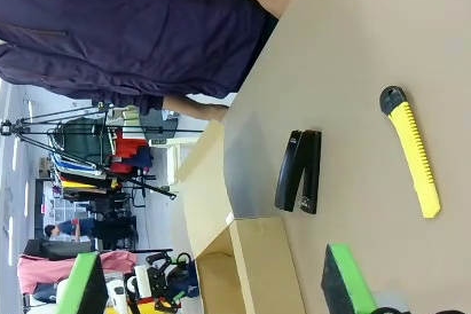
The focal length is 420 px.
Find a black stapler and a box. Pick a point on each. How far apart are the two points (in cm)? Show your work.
Black stapler: pixel (301, 161), depth ≈ 55.8 cm
Box: pixel (248, 281), depth ≈ 58.8 cm
Difference across the image ≈ 19.3 cm
Depth difference = 58.8 − 55.8 = 3.0 cm
Straight-line distance = √(difference across the image² + depth difference²) = √(19.3² + 3.0²) = 19.5 cm
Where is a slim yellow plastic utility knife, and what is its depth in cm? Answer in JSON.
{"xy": [393, 100], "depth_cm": 41.2}
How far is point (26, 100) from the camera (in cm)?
513.7
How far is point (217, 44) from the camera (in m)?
0.794
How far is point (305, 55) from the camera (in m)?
0.602
